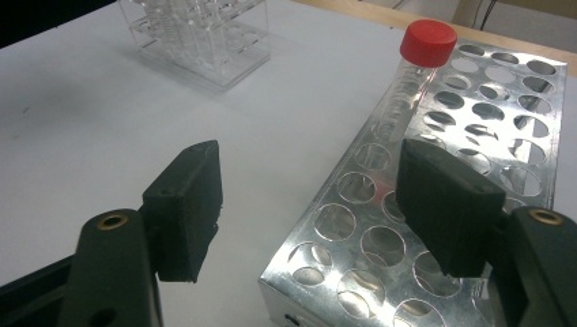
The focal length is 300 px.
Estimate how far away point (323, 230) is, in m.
0.135
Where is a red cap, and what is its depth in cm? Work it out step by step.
Pixel: (429, 40)
Opposite edges: (419, 66), (437, 21)
Size in pixels = √((437 − 419)² + (66 − 21)²) = 48 px
Actual size ≈ 2.1 cm
Distance = focal length × actual size / size in pixels = 300 × 2.1 / 48 = 13.1 cm
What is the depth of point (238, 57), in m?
0.350
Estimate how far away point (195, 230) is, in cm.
7.7
